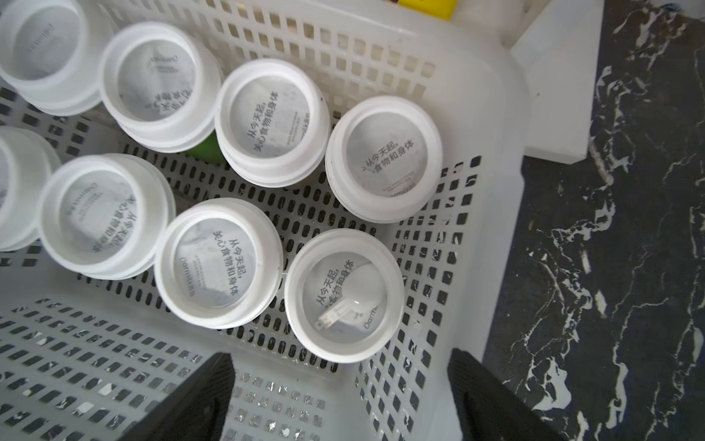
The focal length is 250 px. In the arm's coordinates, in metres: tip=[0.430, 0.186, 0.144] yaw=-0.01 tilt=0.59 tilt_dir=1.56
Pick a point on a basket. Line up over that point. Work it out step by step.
Basket: at (96, 350)
Where the gripper would land: (342, 328)
Offset right in the image ~ -0.178 m
Offset up in the image ~ -0.026 m
Image right, in the arm's axes = (cos(yaw), sin(yaw)) = (cos(-0.01), sin(-0.01)) = (1.000, -0.010)
Image up, in the arm's axes = (-sin(yaw), cos(yaw)) = (0.010, 1.000)
Move = offset right * image right + offset up * image up = -0.178 * (1.000, -0.010) + (-0.026) * (0.010, 1.000) = (-0.178, -0.024) m
Goal = tip + move = (0.430, 0.186) + (-0.178, -0.024) = (0.252, 0.162) m
Length of the move = sqrt((-0.178)**2 + (-0.024)**2) = 0.180 m
Lined up before moving (within 0.02 m)? 0.180 >= 0.02, so no
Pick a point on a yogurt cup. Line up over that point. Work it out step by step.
Yogurt cup: at (385, 149)
Where the gripper would land: (342, 328)
Offset right in the image ~ 0.025 m
Offset up in the image ~ 0.100 m
Image right, in the arm's axes = (cos(yaw), sin(yaw)) = (cos(-0.01), sin(-0.01)) = (1.000, -0.010)
Image up, in the arm's axes = (-sin(yaw), cos(yaw)) = (0.010, 1.000)
Move = offset right * image right + offset up * image up = 0.025 * (1.000, -0.010) + 0.100 * (0.010, 1.000) = (0.026, 0.100) m
Goal = tip + move = (0.430, 0.186) + (0.026, 0.100) = (0.456, 0.286) m
Length of the move = sqrt(0.026**2 + 0.100**2) = 0.103 m
Lined up before moving (within 0.02 m)? 0.103 >= 0.02, so no
